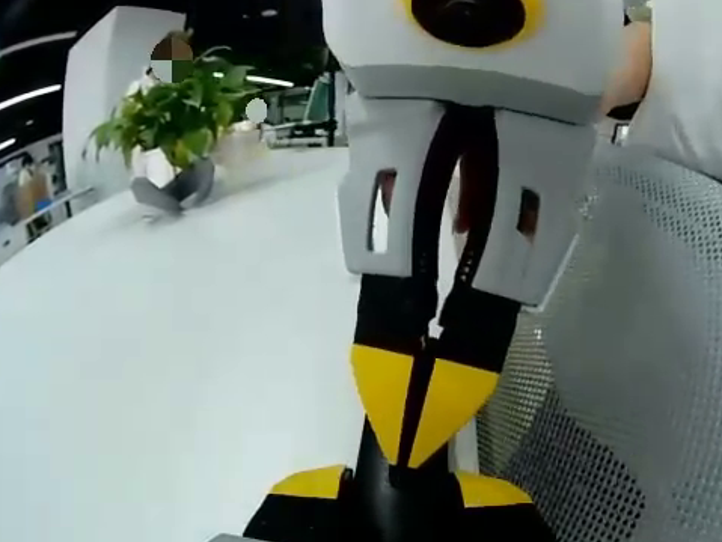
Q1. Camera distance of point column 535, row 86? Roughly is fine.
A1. 0.06 metres

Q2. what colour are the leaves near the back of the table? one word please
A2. green

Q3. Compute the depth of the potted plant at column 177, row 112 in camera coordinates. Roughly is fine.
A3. 0.47 metres

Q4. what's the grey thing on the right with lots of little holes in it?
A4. it's a perforated mesh surface, maybe a basket or bin.

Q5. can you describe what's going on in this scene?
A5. a robot gripper with yellow and black tips hangs over a white table, with a second set of yellow and black tips at the bottom of the view. there's a leafy plant toward the back and a grey mesh surface on the right. the background looks like an indoor workspace with bright strip lights.

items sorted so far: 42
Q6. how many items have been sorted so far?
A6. 42 items so far

